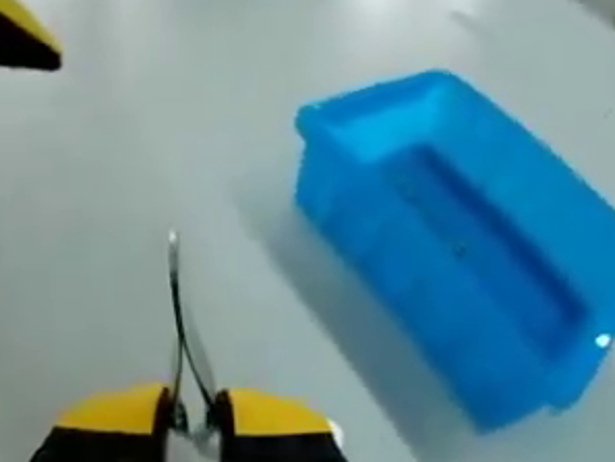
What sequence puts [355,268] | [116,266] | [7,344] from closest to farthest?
1. [7,344]
2. [116,266]
3. [355,268]

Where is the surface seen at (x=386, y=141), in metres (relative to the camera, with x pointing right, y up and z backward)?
(0.048, 0.051, -0.254)

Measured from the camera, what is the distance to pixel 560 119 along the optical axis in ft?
1.19

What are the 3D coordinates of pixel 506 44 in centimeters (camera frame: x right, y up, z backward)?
(25.2, 20.6, -45.6)

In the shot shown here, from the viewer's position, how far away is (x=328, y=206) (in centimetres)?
20.9

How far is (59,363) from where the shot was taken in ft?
0.50

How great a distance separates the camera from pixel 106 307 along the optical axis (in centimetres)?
17.3

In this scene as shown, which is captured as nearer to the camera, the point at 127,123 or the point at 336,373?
the point at 336,373

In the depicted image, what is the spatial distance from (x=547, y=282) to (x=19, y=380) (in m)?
0.27

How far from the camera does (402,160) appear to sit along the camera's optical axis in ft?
0.88

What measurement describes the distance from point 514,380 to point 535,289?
0.314 ft

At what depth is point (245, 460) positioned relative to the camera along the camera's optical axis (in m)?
0.07

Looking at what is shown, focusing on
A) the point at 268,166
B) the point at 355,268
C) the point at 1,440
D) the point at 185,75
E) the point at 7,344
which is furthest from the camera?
the point at 185,75

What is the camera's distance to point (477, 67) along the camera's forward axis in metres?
0.39

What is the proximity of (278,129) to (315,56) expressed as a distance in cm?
11.0

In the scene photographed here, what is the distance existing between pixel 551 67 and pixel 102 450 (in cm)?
55.6

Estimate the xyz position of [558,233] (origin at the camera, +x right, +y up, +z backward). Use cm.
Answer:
(14.6, -0.6, -22.3)

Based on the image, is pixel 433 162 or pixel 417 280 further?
pixel 433 162

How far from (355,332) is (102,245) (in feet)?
0.41

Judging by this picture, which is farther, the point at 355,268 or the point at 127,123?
the point at 127,123

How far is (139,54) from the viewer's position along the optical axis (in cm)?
30.8

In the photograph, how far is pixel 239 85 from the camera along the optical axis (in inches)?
11.72

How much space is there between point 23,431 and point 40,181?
0.461ft
